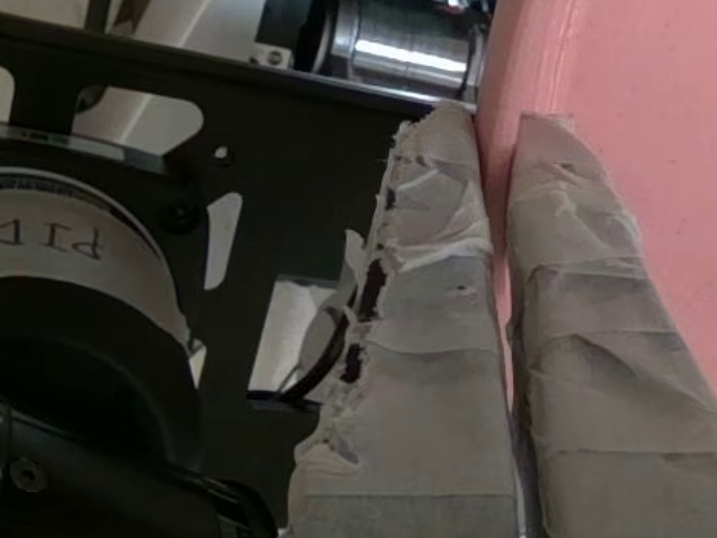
Operator: what is distance of the surface at (x=275, y=23) to the camera
[cm]
Robot: about 88 centimeters
Operator: Find the distance between the surface at (x=383, y=66) and the camera. [cm]
Robot: about 91 centimeters
Operator: How far apart, point to point, are the surface at (x=135, y=489) and the surface at (x=147, y=172), in cm?
Robot: about 12 centimeters
Operator: Not the pixel distance, the real one: how far is the surface at (x=383, y=66) from the surface at (x=275, y=23), in cm?
Robot: about 11 centimeters
Operator: What distance is the surface at (x=147, y=172) from the camera at, in cm?
Robot: about 27 centimeters
